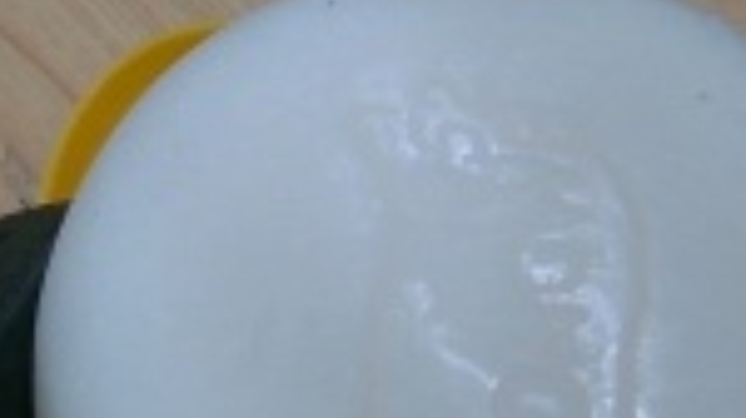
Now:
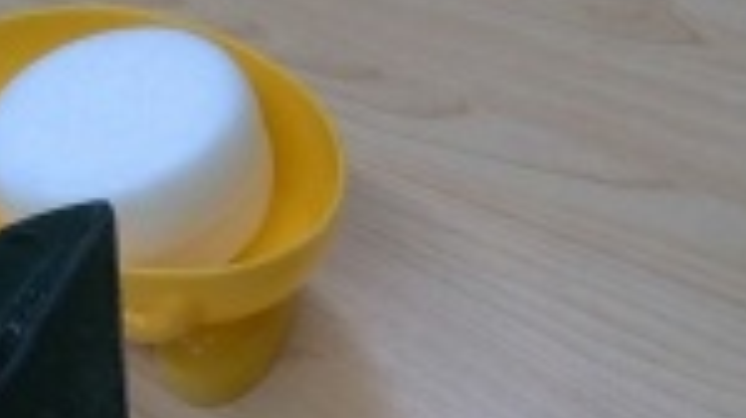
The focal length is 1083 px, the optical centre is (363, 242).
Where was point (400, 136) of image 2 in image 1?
out of view
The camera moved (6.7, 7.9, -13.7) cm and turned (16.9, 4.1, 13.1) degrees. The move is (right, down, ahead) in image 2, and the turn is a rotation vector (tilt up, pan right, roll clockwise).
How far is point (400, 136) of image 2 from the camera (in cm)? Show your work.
Match in image 1: out of view, so can't triangulate
Depth ≈ 31.9 cm
